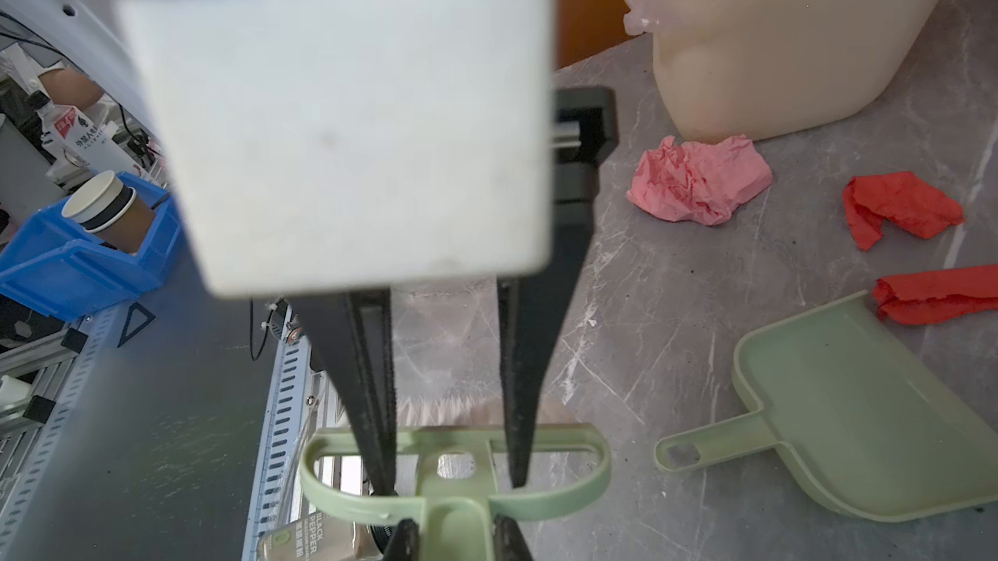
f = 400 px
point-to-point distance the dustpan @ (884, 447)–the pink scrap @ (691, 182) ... 22.9 cm
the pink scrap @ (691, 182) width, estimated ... 7.8 cm
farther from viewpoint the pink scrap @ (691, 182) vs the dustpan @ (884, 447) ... the pink scrap
